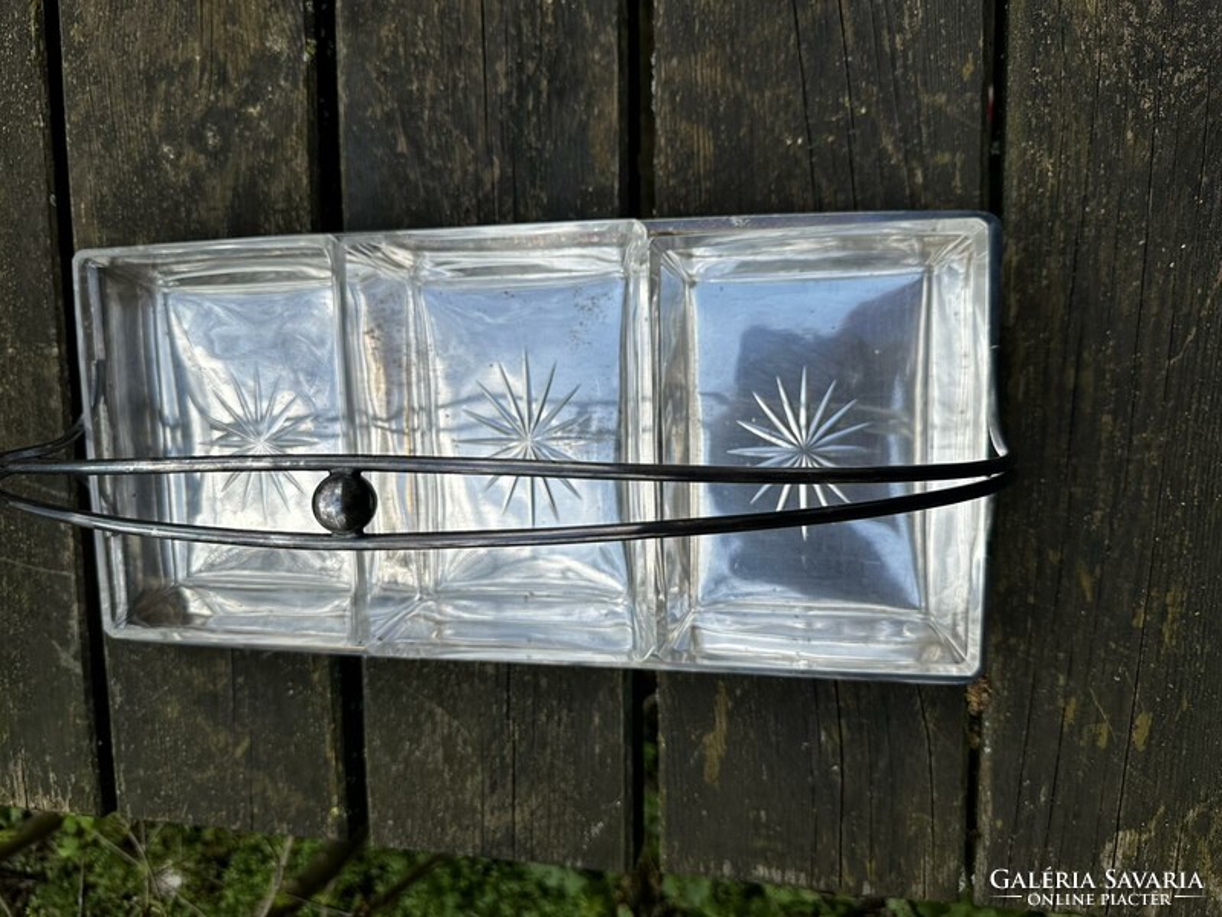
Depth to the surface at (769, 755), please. 459 millimeters
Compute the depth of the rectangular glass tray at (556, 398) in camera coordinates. 452 millimeters
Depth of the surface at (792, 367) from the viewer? 442 millimeters
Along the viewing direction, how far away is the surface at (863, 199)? 432 millimeters
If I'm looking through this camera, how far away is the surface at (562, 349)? 449 millimeters
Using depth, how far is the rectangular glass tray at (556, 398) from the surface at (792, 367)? 80 millimeters
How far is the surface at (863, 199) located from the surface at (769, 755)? 190 millimeters
